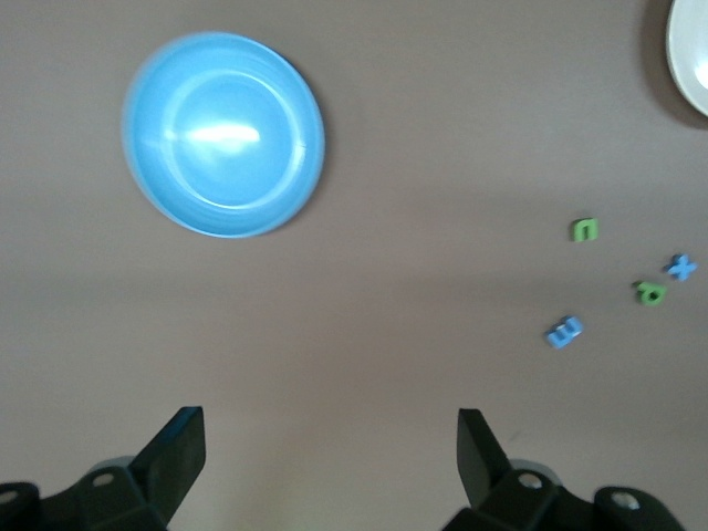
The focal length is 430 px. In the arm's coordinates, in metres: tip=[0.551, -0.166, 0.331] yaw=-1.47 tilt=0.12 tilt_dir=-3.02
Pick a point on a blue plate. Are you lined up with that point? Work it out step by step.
Blue plate: pixel (225, 132)
Spot straight below the gripper: (347, 263)
Error right in the picture ≈ -0.125 m
Error up in the picture ≈ 0.145 m
Picture right, in the arm's axes = (cos(yaw), sin(yaw)) = (cos(-1.47), sin(-1.47)) = (0.101, -0.995)
Picture up, in the arm's axes = (-sin(yaw), cos(yaw)) = (0.995, 0.101)
Move = error right · picture right + error up · picture up = -0.125 · (0.101, -0.995) + 0.145 · (0.995, 0.101) = (0.132, 0.139) m
Goal = tip + move = (0.551, -0.166) + (0.132, 0.139) = (0.683, -0.027) m
Length of the move = √(0.132² + 0.139²) = 0.192 m
Lined up (within 0.02 m)? 0.192 ≥ 0.02, so no
